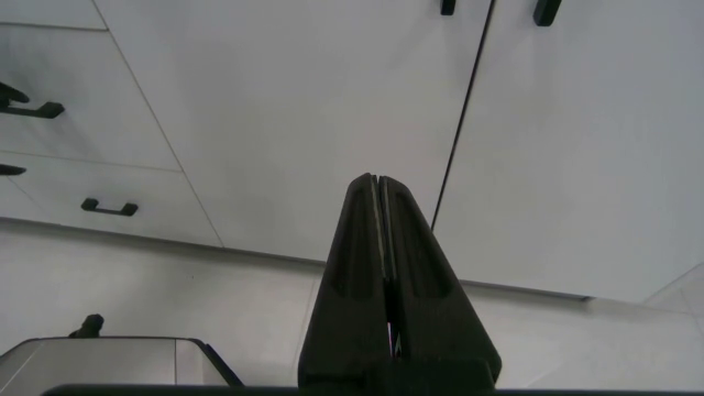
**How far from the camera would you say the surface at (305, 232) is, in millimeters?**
About 600 mm

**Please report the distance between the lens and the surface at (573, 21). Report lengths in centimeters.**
About 30.3 cm

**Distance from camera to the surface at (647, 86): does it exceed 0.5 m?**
No

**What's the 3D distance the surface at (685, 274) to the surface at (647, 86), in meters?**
About 0.382 m

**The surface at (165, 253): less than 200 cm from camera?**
Yes

